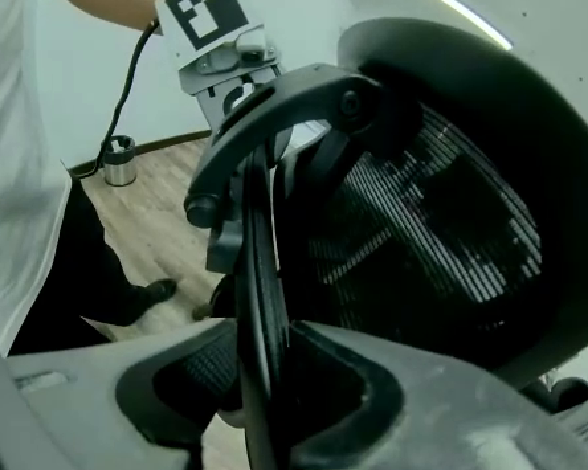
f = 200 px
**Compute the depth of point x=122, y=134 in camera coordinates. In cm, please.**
It's about 109.5 centimetres away.

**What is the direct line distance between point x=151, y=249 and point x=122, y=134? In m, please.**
About 0.997 metres.

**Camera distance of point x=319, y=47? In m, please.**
I'd say 2.398 metres.

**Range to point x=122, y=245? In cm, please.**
The camera is 93.6 centimetres from point x=122, y=245.

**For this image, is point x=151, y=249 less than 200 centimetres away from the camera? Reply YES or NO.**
YES

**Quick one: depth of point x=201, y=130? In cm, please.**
Approximately 182.6 centimetres.

